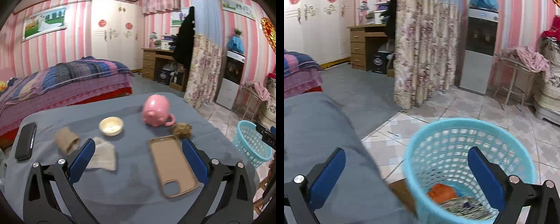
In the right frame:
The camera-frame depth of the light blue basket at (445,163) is 0.389 metres.
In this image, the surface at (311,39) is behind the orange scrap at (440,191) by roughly 1.443 metres.
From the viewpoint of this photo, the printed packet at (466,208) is 0.284 metres away.
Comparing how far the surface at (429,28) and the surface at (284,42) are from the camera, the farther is the surface at (284,42).
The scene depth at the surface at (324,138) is 0.246 metres.
